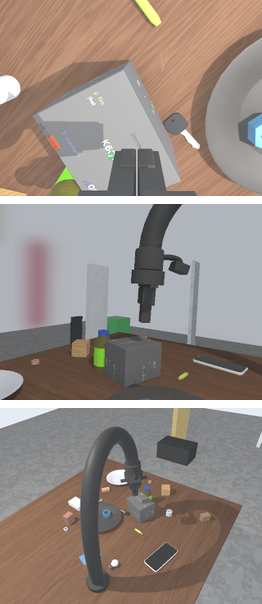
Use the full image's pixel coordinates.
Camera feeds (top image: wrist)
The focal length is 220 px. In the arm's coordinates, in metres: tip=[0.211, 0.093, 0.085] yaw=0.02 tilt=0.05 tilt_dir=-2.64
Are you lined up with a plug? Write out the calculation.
Plug: at (149, 11)
Spot straight below the gripper: (139, 131)
Gap right in the picture ≈ 0.008 m
Gap up in the picture ≈ 0.106 m
Picture right, in the arm's axes = (cos(yaw), sin(yaw)) = (cos(0.02), sin(0.02)) = (1.000, 0.020)
Picture up, in the arm's axes = (-sin(yaw), cos(yaw)) = (-0.020, 1.000)
Move = gap right × picture right + gap up × picture up = 0.008 × (1.000, 0.020) + 0.106 × (-0.020, 1.000) = (0.006, 0.106) m
Goal = tip + move = (0.211, 0.093) + (0.006, 0.106) = (0.217, 0.199) m
Length of the move = √(0.006² + 0.106²) = 0.106 m
Lined up (within 0.02 m)? 0.106 ≥ 0.02, so no
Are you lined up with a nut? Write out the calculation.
Nut: at (257, 130)
Spot straight below the gripper: (139, 131)
Gap right in the picture ≈ 0.135 m
Gap up in the picture ≈ -0.025 m
Picture right, in the arm's axes = (cos(yaw), sin(yaw)) = (cos(0.02), sin(0.02)) = (1.000, 0.020)
Picture up, in the arm's axes = (-sin(yaw), cos(yaw)) = (-0.020, 1.000)
Move = gap right × picture right + gap up × picture up = 0.135 × (1.000, 0.020) + (-0.025) × (-0.020, 1.000) = (0.136, -0.022) m
Goal = tip + move = (0.211, 0.093) + (0.136, -0.022) = (0.347, 0.071) m
Length of the move = √(0.136² + (-0.022)²) = 0.138 m
Lined up (within 0.02 m)? 0.138 ≥ 0.02, so no
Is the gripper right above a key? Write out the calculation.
Key: at (180, 128)
Spot straight below the gripper: (139, 131)
Gap right in the picture ≈ 0.049 m
Gap up in the picture ≈ -0.032 m
Picture right, in the arm's axes = (cos(yaw), sin(yaw)) = (cos(0.02), sin(0.02)) = (1.000, 0.020)
Picture up, in the arm's axes = (-sin(yaw), cos(yaw)) = (-0.020, 1.000)
Move = gap right × picture right + gap up × picture up = 0.049 × (1.000, 0.020) + (-0.032) × (-0.020, 1.000) = (0.050, -0.031) m
Goal = tip + move = (0.211, 0.093) + (0.050, -0.031) = (0.261, 0.062) m
Length of the move = √(0.050² + (-0.031)²) = 0.059 m
Lined up (within 0.02 m)? 0.059 ≥ 0.02, so no
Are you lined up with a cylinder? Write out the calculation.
Cylinder: at (4, 89)
Spot straight below the gripper: (139, 131)
Gap right in the picture ≈ -0.160 m
Gap up in the picture ≈ 0.022 m
Picture right, in the arm's axes = (cos(yaw), sin(yaw)) = (cos(0.02), sin(0.02)) = (1.000, 0.020)
Picture up, in the arm's axes = (-sin(yaw), cos(yaw)) = (-0.020, 1.000)
Move = gap right × picture right + gap up × picture up = -0.160 × (1.000, 0.020) + 0.022 × (-0.020, 1.000) = (-0.160, 0.019) m
Goal = tip + move = (0.211, 0.093) + (-0.160, 0.019) = (0.051, 0.112) m
Length of the move = √((-0.160)² + 0.019²) = 0.161 m
Lined up (within 0.02 m)? 0.161 ≥ 0.02, so no
